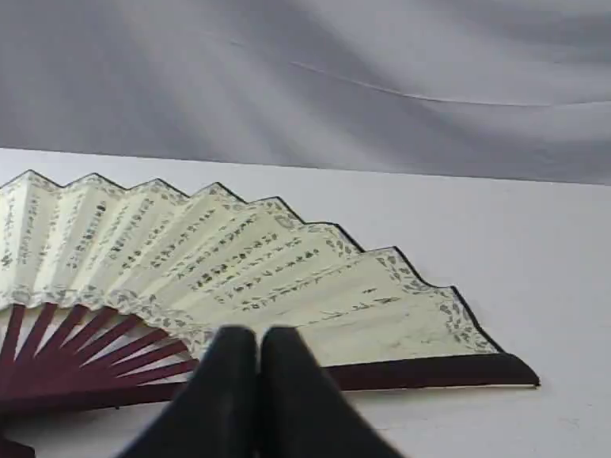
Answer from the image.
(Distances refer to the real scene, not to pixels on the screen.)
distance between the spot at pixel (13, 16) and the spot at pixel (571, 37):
0.85 metres
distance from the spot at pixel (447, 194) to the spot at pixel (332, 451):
0.60 metres
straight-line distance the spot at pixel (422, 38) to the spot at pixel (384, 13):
0.07 metres
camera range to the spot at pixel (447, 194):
0.66 metres
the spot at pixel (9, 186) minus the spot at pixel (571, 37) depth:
-0.46 metres
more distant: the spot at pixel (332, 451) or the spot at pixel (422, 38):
the spot at pixel (422, 38)
